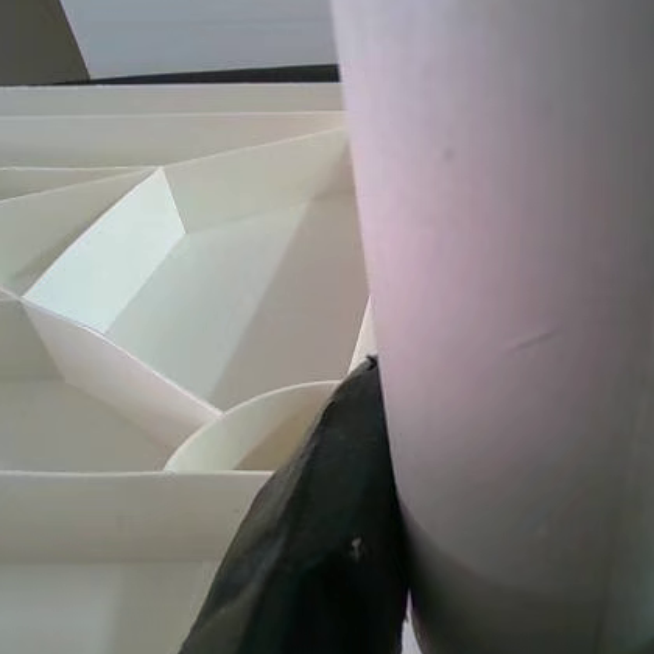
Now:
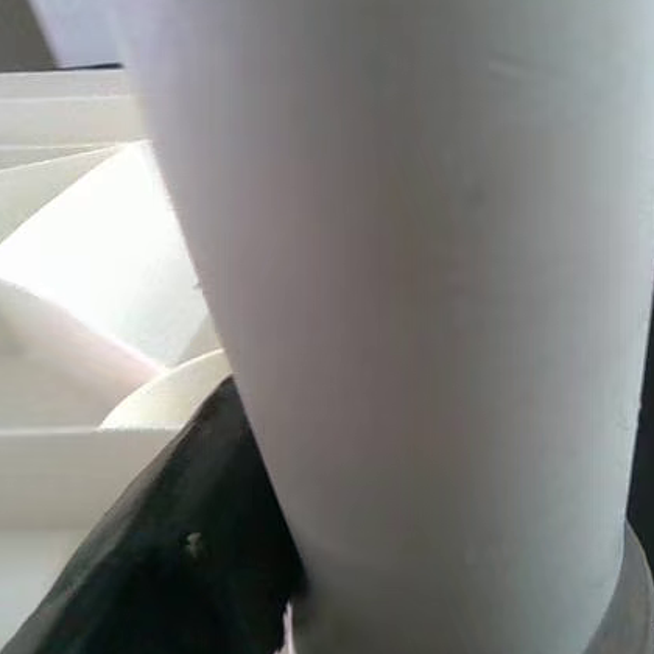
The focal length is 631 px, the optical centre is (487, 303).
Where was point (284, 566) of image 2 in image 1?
on the gripper
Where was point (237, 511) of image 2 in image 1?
on the gripper
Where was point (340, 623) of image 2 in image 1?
on the gripper
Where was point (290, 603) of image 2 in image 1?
on the gripper
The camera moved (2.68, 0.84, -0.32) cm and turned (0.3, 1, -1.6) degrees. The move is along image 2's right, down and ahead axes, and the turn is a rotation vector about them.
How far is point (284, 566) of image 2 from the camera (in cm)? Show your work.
In image 1: it moves with the camera, so can't triangulate
Depth by eye ≈ 6.6 cm
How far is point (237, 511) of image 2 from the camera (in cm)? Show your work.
In image 1: it moves with the camera, so can't triangulate
Depth by eye ≈ 6.2 cm
